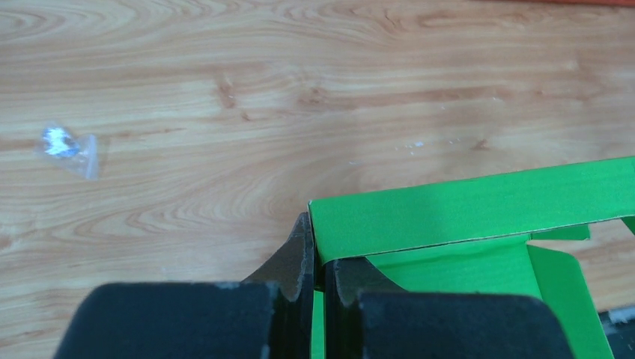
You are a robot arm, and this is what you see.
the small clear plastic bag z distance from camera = 28.8 cm
